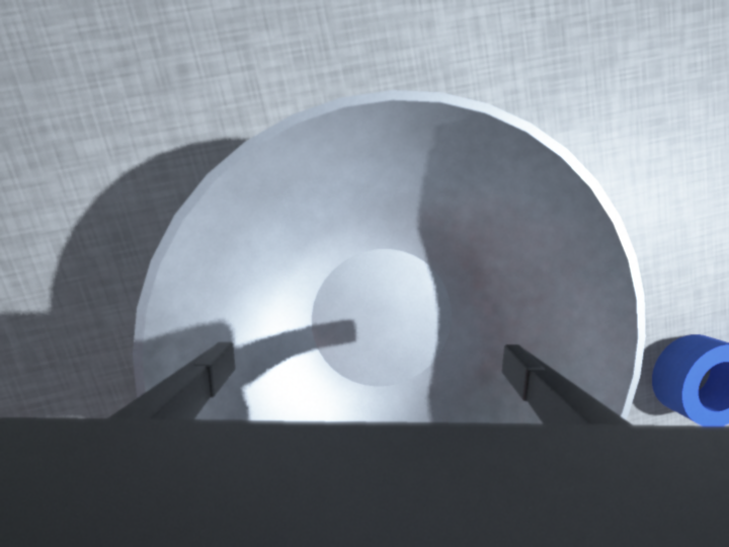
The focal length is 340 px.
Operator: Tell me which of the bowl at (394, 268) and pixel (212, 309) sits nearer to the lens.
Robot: pixel (212, 309)
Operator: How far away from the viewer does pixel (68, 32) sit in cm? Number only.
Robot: 15.3
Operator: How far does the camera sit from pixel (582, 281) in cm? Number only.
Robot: 15.0
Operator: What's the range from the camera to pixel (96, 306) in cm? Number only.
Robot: 17.2
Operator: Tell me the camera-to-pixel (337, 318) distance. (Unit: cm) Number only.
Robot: 18.3
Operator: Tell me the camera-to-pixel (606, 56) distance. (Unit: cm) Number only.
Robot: 18.2
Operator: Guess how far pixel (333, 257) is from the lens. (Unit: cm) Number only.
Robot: 17.7
